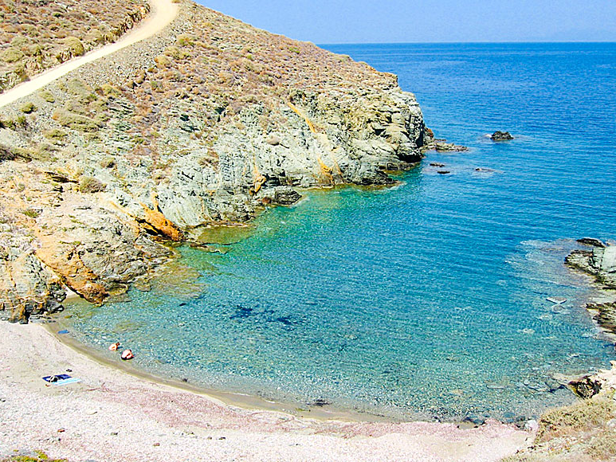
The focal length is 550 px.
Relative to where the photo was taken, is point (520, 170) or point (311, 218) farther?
point (520, 170)

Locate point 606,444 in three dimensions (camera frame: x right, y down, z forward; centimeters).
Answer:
(1032, 736, 1893)

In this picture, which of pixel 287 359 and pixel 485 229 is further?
pixel 485 229

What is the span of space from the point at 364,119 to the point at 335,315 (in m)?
35.8

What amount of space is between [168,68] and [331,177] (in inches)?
850

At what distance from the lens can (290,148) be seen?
57.4 metres

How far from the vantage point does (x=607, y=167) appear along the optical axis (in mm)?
61575

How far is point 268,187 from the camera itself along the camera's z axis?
177 feet

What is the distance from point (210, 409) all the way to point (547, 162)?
54.2 metres

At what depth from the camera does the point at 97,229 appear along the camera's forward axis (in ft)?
125

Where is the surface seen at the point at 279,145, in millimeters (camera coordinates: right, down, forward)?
(-2997, -8939, 56849)

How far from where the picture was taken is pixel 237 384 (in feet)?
89.6

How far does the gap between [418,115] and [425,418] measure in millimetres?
50082

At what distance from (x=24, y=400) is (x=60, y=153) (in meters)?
26.0

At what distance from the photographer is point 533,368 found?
1110 inches

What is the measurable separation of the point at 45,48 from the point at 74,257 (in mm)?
33981

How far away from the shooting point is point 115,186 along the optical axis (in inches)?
1723

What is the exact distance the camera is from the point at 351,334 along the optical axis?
31.4m

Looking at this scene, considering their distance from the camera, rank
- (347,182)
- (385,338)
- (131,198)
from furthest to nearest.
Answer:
(347,182) > (131,198) > (385,338)

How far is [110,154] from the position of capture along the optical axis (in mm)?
46652

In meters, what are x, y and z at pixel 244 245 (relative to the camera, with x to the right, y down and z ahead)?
(-5.05, 1.17, 43.11)

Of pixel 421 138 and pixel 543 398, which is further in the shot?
pixel 421 138

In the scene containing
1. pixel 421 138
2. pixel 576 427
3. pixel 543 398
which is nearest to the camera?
pixel 576 427
